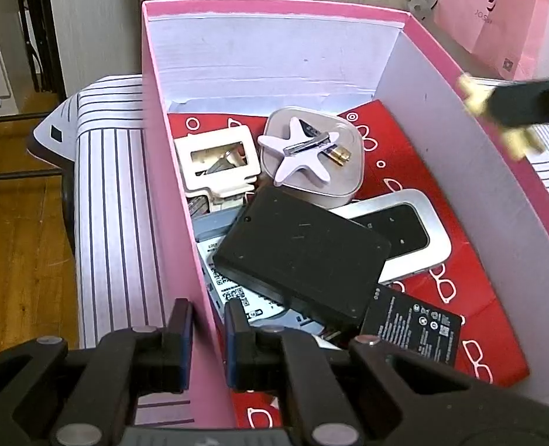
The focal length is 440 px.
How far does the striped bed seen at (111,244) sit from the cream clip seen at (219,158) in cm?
9.0 centimeters
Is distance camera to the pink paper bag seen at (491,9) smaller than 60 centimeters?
No
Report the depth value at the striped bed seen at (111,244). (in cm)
26.7 centimeters
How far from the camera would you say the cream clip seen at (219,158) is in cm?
28.2 centimeters
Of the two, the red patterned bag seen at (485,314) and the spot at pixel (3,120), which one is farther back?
The spot at pixel (3,120)
